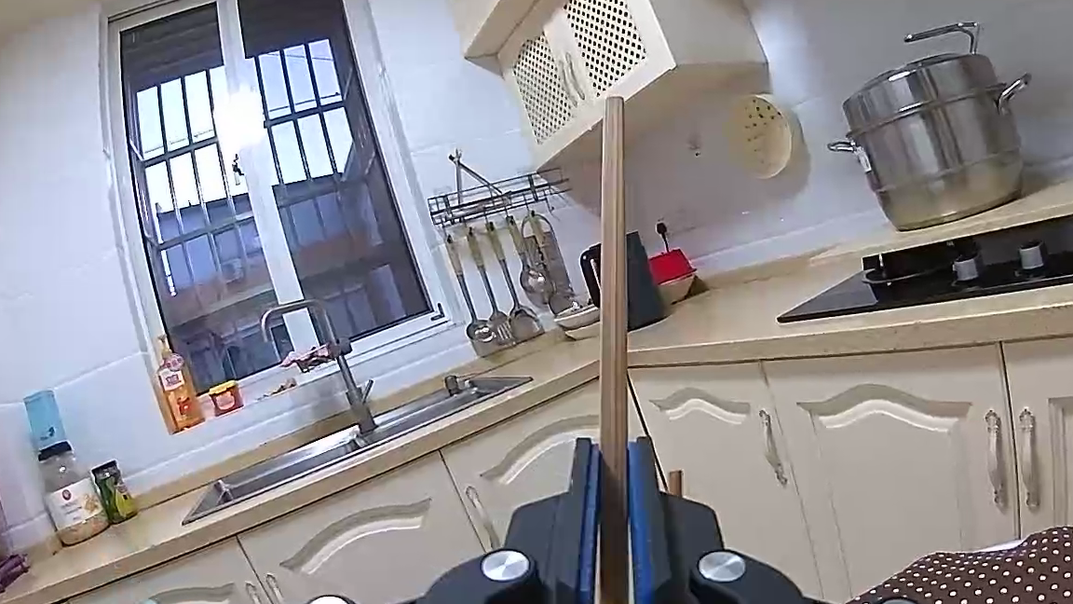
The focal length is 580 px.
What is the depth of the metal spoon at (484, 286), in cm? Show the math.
True size ~ 34.5 cm
Edge pixels: (465, 237), (507, 345)
Size in the image = sqrt((507 - 465)**2 + (345 - 237)**2) = 116 px
Distance = focal length * true size / size in the image = 580 * 34.5 / 116 = 172.5 cm
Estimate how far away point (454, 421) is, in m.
1.036
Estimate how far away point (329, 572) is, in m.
0.861
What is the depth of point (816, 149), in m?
1.311
